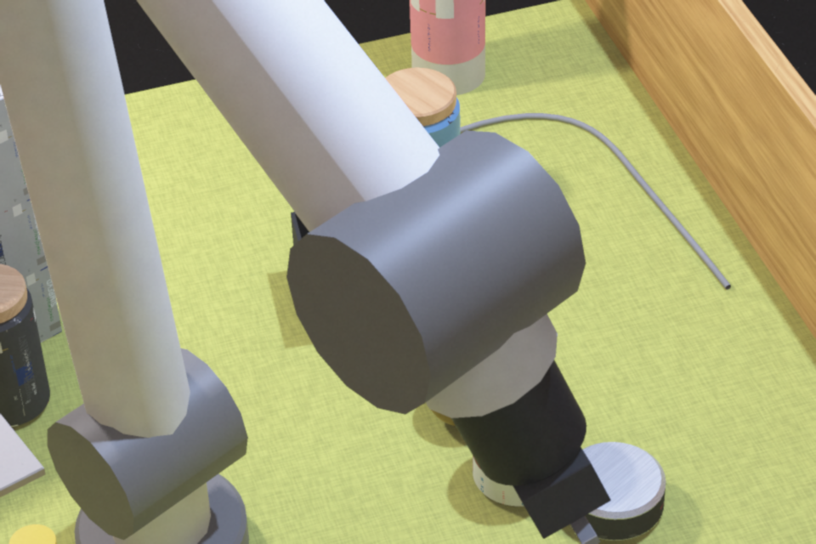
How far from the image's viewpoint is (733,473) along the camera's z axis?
1.821 m

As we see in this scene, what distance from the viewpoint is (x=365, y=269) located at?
1.069 metres

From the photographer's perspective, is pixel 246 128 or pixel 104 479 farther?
pixel 104 479

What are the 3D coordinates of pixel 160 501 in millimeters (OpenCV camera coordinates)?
(-189, 175, 1648)

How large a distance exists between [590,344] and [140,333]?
509 millimetres

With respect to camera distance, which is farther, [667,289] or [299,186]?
[667,289]

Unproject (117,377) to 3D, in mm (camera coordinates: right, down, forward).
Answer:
(-215, 78, 1597)

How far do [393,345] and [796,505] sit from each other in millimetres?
796

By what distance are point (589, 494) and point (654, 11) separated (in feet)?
3.378

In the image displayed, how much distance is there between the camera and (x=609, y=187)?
210.1 centimetres

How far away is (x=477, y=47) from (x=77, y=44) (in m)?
0.817

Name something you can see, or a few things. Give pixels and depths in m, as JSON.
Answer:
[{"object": "can", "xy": [626, 490], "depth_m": 1.763}]

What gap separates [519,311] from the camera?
1106 millimetres

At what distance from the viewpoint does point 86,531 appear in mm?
1746

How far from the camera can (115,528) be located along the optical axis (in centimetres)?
167.1

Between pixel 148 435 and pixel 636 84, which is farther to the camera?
pixel 636 84

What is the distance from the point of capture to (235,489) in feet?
5.839

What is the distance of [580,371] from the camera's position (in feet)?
6.283
